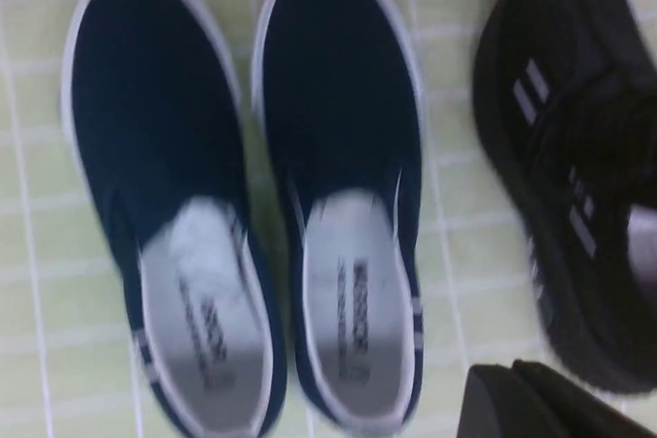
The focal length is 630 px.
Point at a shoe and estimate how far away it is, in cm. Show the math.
Location: (150, 89)
Edge pixels: (105, 235), (249, 210)
Apparent size = √((249 - 105)² + (235 - 210)²) = 146 px
Physical size ≈ 7.1 cm
Depth = focal length × physical size / apparent size = 630 × 7.1 / 146 = 30.6 cm
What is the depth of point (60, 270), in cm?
35.9
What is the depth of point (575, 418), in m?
0.097
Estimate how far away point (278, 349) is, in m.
0.300
